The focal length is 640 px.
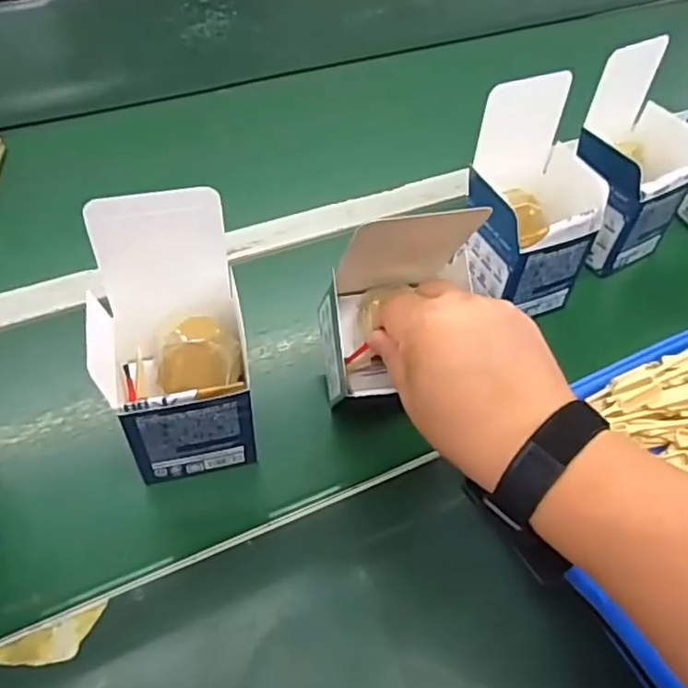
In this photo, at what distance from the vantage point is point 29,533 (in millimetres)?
458

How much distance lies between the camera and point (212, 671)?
1.267 ft

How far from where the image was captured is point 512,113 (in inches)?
19.70

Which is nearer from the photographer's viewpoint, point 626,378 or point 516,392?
point 516,392

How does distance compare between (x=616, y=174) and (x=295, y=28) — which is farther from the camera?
(x=295, y=28)

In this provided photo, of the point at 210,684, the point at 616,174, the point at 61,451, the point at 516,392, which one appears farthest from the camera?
the point at 616,174

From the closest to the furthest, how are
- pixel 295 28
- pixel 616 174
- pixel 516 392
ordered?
pixel 516 392 < pixel 616 174 < pixel 295 28

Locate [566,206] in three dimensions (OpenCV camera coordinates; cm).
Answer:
(18.5, -11.4, 53.4)

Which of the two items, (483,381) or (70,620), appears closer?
(483,381)

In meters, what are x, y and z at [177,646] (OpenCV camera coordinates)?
(-0.102, 0.185, 0.395)

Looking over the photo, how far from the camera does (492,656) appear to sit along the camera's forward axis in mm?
389

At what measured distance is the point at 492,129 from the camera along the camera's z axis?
0.503 meters

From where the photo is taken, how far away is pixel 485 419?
1.058 feet

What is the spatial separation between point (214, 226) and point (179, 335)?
0.077 metres

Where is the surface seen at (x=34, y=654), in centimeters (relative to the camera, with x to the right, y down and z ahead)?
(-18.1, 18.2, 37.7)

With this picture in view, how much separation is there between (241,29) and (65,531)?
725mm

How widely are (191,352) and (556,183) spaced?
33.4cm

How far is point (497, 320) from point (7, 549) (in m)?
0.369

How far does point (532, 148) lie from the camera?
532mm

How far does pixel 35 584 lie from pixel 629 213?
559 millimetres

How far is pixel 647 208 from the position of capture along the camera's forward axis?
57.4 cm

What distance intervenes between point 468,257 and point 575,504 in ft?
1.004

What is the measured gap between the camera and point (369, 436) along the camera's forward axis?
0.481 meters
